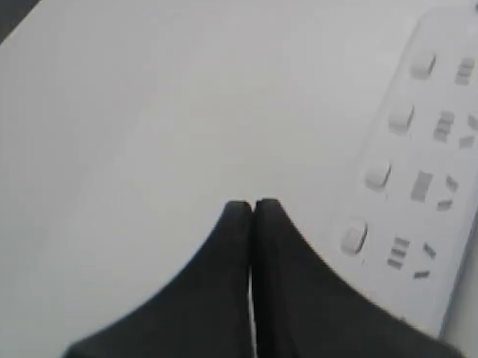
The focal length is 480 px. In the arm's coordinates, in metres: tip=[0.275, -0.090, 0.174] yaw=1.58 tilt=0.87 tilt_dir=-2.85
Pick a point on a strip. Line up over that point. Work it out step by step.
Strip: at (446, 159)
Going straight down, the gripper lands at: (357, 320)
Error right in the picture ≈ 0.065 m
Error up in the picture ≈ 0.083 m
Picture right, in the arm's axes = (cos(yaw), sin(yaw)) = (cos(1.58), sin(1.58)) = (-0.009, 1.000)
Picture up, in the arm's axes = (-sin(yaw), cos(yaw)) = (-1.000, -0.009)
Move = error right * picture right + error up * picture up = 0.065 * (-0.009, 1.000) + 0.083 * (-1.000, -0.009) = (-0.084, 0.064) m
Target = tip + move = (0.275, -0.090) + (-0.084, 0.064) = (0.191, -0.026) m
Distance to move = sqrt((-0.084)^2 + 0.064^2) = 0.106 m
Lined up before moving (within 0.02 m)? 0.106 >= 0.02, so no
